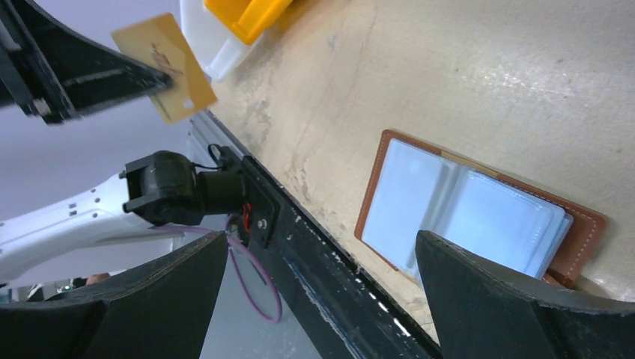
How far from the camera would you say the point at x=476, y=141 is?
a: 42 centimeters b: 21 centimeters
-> b
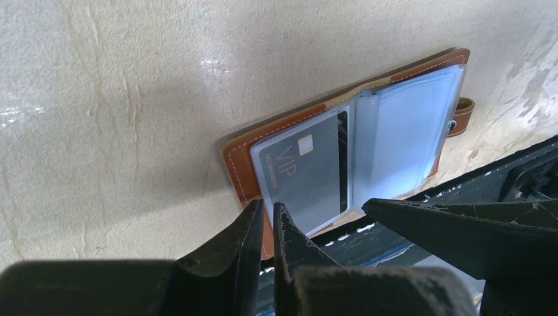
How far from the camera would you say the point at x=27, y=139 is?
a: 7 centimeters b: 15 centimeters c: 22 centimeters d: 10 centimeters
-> d
